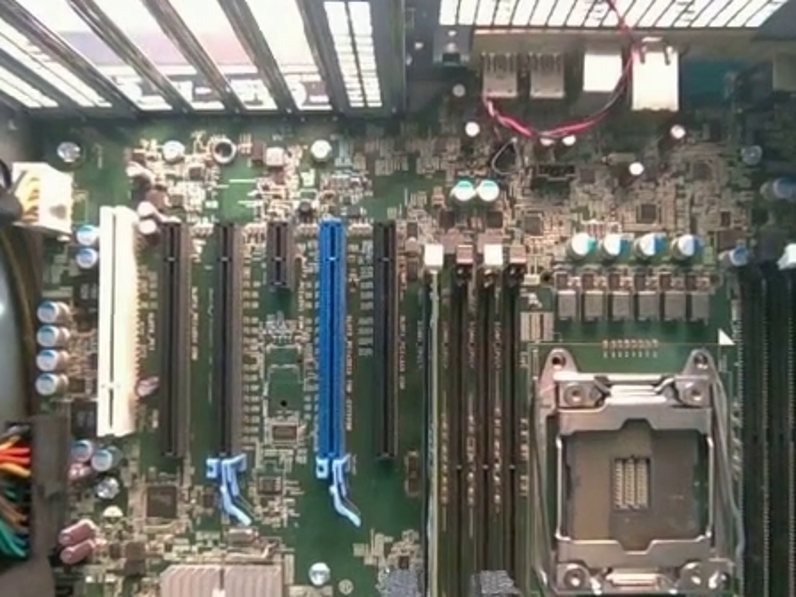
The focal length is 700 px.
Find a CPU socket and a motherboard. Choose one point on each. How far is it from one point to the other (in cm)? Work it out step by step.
CPU socket: pixel (629, 477), depth ≈ 27.1 cm
Motherboard: pixel (647, 191), depth ≈ 27.7 cm
Difference across the image ≈ 11.3 cm
Depth difference = 27.7 − 27.1 = 0.6 cm
Total distance = √(difference across the image² + depth difference²) = √(11.3² + 0.6²) = 11.3 cm
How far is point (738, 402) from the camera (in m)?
0.275
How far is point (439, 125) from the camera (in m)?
0.278
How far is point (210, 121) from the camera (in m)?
0.278
